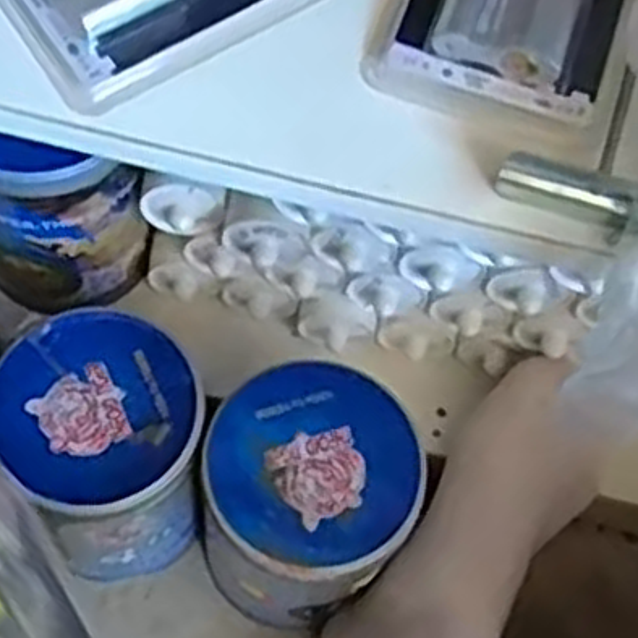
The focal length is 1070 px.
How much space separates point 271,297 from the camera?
668 mm

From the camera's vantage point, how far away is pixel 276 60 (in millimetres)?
415

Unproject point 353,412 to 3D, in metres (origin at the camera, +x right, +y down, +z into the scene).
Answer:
(0.018, 0.049, 0.565)

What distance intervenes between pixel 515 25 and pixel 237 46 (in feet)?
0.35

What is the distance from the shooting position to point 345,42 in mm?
421

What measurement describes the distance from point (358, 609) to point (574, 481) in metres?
0.14

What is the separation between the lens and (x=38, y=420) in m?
0.55

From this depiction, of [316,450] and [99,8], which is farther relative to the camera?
[316,450]

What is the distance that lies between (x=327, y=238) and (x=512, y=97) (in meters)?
0.20

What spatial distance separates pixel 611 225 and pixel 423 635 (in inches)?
10.75

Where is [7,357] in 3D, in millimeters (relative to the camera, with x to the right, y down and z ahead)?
(-166, 20, 565)

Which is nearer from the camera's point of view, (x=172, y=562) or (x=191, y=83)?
(x=191, y=83)

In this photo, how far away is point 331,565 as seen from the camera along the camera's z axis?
0.53 meters

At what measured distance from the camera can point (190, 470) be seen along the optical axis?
1.814 ft

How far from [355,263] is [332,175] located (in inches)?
7.70

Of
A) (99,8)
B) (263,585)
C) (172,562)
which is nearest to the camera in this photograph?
(99,8)

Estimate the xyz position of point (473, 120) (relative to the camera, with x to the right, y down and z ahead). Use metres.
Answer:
(0.058, -0.075, 0.407)

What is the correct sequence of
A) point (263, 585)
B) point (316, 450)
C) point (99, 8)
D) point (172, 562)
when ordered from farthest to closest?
point (172, 562) → point (263, 585) → point (316, 450) → point (99, 8)

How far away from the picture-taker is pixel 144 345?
576 millimetres

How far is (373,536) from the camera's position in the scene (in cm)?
54.0

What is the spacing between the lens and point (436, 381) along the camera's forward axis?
68.4 cm

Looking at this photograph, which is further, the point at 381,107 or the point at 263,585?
the point at 263,585

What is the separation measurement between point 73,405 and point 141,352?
4.6 centimetres
